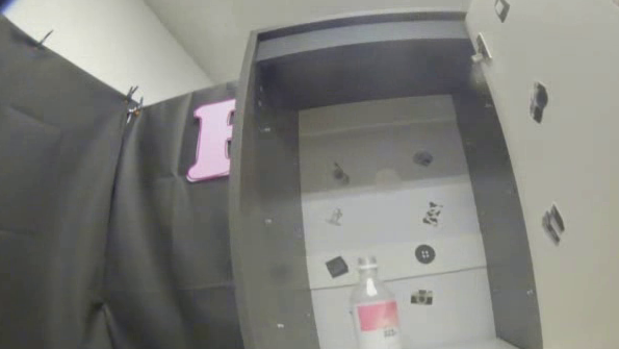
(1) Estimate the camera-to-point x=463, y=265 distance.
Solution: 608mm
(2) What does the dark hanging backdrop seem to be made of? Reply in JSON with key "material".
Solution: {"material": "fabric"}
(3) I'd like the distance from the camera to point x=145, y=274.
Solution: 970mm
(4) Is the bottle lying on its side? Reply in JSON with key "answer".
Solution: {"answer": "no"}
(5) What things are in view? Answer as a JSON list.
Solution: ["cabinet", "bottle", "stickers", "pink letter", "black curtain", "wall"]
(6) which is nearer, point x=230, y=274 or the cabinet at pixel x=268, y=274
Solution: The cabinet at pixel x=268, y=274
